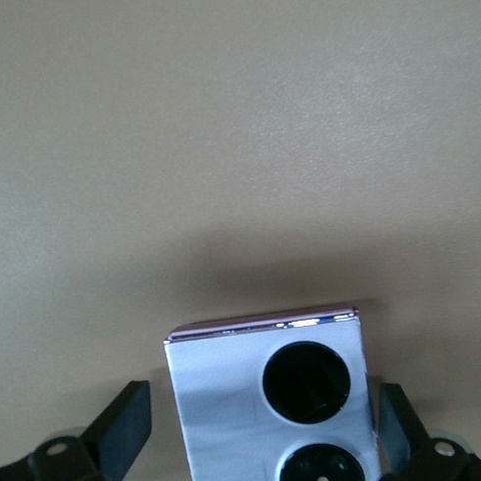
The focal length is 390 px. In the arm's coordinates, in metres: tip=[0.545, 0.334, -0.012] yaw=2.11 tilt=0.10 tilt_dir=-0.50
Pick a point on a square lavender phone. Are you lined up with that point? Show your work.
Square lavender phone: pixel (273, 395)
Going straight down, the gripper lands at: (266, 391)
Gap right in the image: about 0.006 m
Gap up in the image: about 0.010 m
Image right, in the arm's axes = (cos(yaw), sin(yaw)) = (cos(2.11), sin(2.11)) = (-0.513, 0.858)
Image up, in the arm's axes = (-sin(yaw), cos(yaw)) = (-0.858, -0.513)
Move = gap right * image right + gap up * image up = 0.006 * (-0.513, 0.858) + 0.010 * (-0.858, -0.513) = (-0.012, 0.000) m
Target = tip + move = (0.545, 0.334) + (-0.012, 0.000) = (0.533, 0.334) m
Distance to move = sqrt((-0.012)^2 + 0.000^2) = 0.012 m
Lined up (within 0.02 m)? 0.012 < 0.02, so yes
